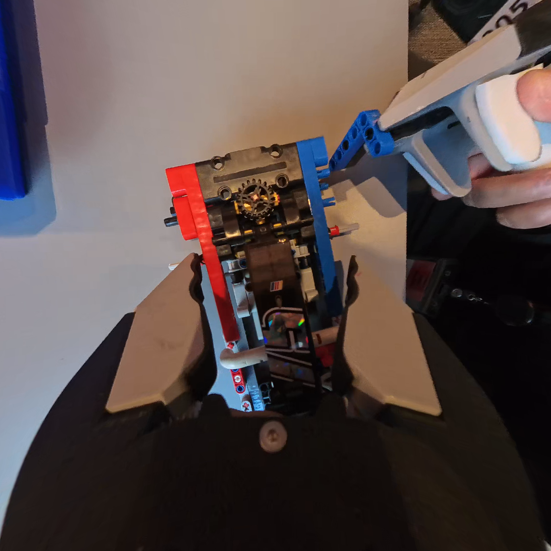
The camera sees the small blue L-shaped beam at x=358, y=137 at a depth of 0.116 m.
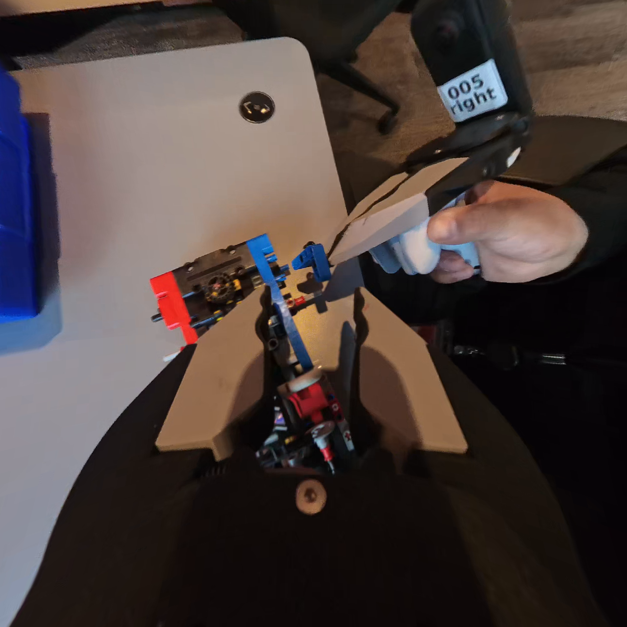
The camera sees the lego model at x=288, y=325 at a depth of 0.179 m.
